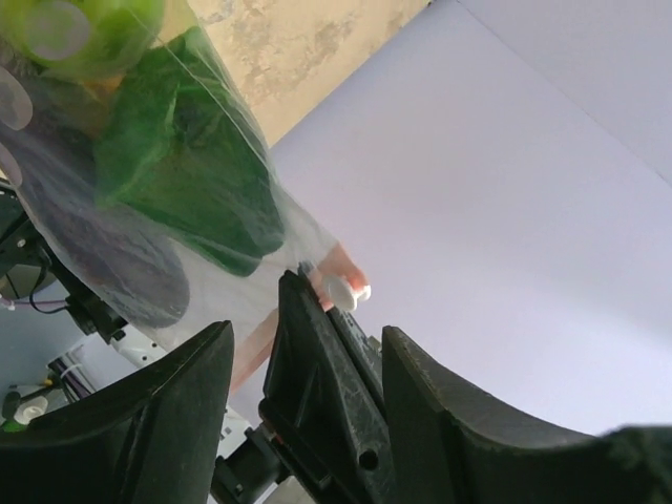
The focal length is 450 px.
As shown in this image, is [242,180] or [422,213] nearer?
[242,180]

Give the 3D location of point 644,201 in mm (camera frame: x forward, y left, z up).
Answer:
(824, -559, 92)

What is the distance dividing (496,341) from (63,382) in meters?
0.791

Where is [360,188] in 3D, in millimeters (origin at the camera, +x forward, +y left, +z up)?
(865, -46, 121)

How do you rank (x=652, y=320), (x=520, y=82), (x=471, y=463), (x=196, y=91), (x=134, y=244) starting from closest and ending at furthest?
1. (x=471, y=463)
2. (x=196, y=91)
3. (x=134, y=244)
4. (x=652, y=320)
5. (x=520, y=82)

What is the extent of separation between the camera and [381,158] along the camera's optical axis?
0.872 metres

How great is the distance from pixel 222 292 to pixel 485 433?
0.162 meters

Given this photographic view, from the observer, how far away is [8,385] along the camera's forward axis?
755 millimetres

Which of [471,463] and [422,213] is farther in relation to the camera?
[422,213]

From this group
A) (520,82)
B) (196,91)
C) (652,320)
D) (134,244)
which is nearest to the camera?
(196,91)

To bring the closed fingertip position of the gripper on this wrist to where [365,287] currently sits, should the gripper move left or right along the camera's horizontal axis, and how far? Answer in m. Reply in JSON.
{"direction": "right", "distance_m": 0.020}

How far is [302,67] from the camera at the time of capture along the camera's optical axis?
68.4 centimetres

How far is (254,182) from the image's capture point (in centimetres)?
17.0

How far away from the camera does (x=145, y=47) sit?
164mm

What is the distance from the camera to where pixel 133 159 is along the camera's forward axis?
17.6 cm

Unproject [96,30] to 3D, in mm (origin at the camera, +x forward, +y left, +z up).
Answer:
(165, 89, 82)

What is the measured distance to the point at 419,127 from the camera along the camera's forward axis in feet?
2.871

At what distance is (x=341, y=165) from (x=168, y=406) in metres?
0.816

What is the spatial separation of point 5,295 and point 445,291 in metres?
0.671

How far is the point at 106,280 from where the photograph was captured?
217 mm

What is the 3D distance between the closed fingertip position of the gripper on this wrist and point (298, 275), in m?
0.037

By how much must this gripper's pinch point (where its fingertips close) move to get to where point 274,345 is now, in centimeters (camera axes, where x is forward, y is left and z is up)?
(5.7, 1.8, -1.8)

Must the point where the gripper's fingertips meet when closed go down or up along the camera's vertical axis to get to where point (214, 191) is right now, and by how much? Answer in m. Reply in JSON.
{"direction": "up", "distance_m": 0.049}

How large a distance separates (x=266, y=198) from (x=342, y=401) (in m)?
0.086

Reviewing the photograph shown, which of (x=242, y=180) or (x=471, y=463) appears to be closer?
(x=471, y=463)

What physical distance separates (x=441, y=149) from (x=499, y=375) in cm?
42.6

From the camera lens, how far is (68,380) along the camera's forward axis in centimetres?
82.4
